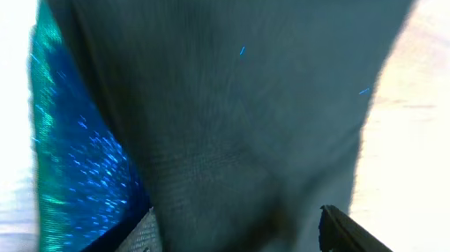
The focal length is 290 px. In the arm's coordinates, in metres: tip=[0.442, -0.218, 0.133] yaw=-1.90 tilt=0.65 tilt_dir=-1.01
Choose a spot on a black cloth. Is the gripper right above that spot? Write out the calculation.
Black cloth: pixel (235, 123)
Where the gripper would land: (166, 167)
Gap right in the picture ≈ 0.053 m
Gap up in the picture ≈ 0.031 m
Picture right, in the arm's axes = (cos(yaw), sin(yaw)) = (cos(-1.90), sin(-1.90)) = (-0.323, -0.946)
Picture up, in the arm's axes = (-sin(yaw), cos(yaw)) = (0.946, -0.323)
Move = gap right × picture right + gap up × picture up = 0.053 × (-0.323, -0.946) + 0.031 × (0.946, -0.323) = (0.012, -0.060) m
Target = tip + move = (0.442, -0.218) + (0.012, -0.060) = (0.454, -0.278) m
Distance to move = √(0.012² + (-0.060)²) = 0.061 m
Lined up (within 0.02 m)? 0.061 ≥ 0.02, so no
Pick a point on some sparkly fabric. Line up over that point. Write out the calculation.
Sparkly fabric: pixel (90, 185)
Where the gripper would land: (166, 167)
Gap right in the picture ≈ -0.048 m
Gap up in the picture ≈ -0.008 m
Picture right, in the arm's axes = (cos(yaw), sin(yaw)) = (cos(-1.90), sin(-1.90)) = (-0.323, -0.946)
Picture up, in the arm's axes = (-sin(yaw), cos(yaw)) = (0.946, -0.323)
Move = gap right × picture right + gap up × picture up = -0.048 × (-0.323, -0.946) + (-0.008) × (0.946, -0.323) = (0.008, 0.048) m
Target = tip + move = (0.442, -0.218) + (0.008, 0.048) = (0.450, -0.170) m
Distance to move = √(0.008² + 0.048²) = 0.049 m
Lined up before moving (within 0.02 m)? 0.049 ≥ 0.02, so no
